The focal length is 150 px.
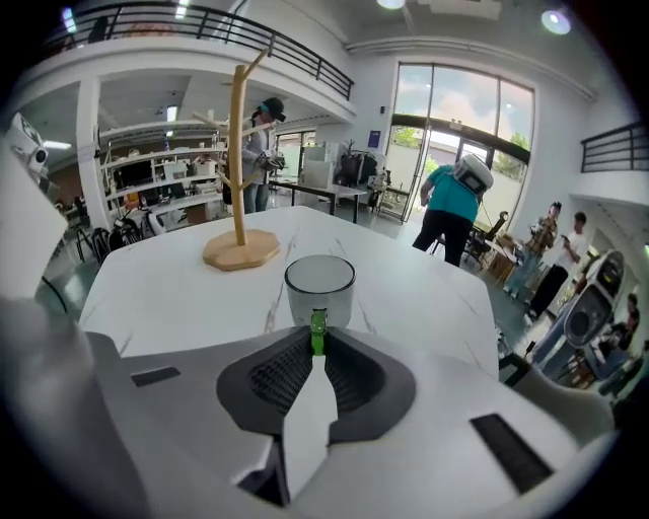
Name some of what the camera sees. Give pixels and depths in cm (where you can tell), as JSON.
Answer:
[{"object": "cup", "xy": [318, 288]}, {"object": "tree", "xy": [238, 172], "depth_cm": 22.5}]

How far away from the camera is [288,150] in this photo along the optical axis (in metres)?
4.296

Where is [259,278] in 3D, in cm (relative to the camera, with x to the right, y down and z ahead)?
(-10.1, 3.7, 23.5)

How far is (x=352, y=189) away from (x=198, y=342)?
180.4 cm

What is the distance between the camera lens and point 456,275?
0.308 meters

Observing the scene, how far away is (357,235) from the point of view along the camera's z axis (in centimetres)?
43.4

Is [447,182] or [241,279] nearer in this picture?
[241,279]

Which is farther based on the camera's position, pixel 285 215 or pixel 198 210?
pixel 198 210

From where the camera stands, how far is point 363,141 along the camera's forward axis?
3433mm

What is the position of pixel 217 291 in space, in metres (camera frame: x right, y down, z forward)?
(-0.154, 0.054, 0.197)

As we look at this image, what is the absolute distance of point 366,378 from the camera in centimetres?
6.3

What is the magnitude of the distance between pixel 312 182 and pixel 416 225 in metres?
3.113

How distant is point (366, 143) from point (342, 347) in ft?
15.199

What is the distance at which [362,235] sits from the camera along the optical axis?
438 millimetres

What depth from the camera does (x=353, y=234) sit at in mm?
438

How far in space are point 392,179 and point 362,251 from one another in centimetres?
415.8

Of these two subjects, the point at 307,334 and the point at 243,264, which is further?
the point at 243,264

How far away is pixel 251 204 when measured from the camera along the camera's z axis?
1.578m
